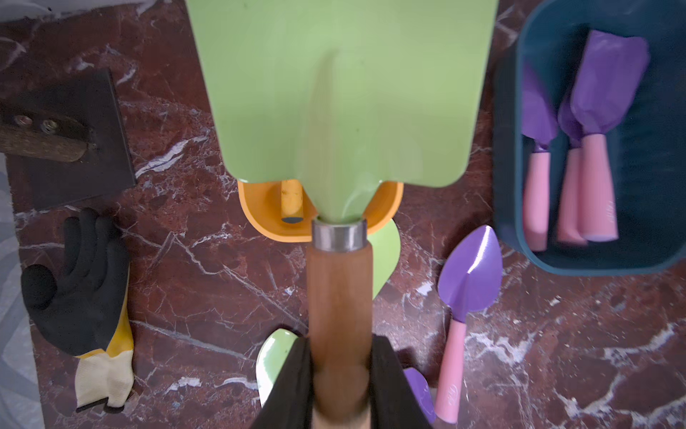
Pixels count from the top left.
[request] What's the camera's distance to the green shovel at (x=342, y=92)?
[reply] 0.064 metres
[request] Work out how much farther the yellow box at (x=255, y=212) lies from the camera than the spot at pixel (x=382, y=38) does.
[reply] 0.191 metres
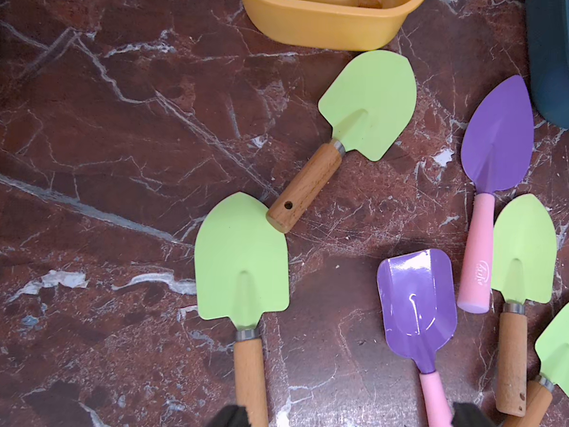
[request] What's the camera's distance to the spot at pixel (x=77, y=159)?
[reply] 0.301 metres
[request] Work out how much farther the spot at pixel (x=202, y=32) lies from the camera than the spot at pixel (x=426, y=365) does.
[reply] 0.056 metres
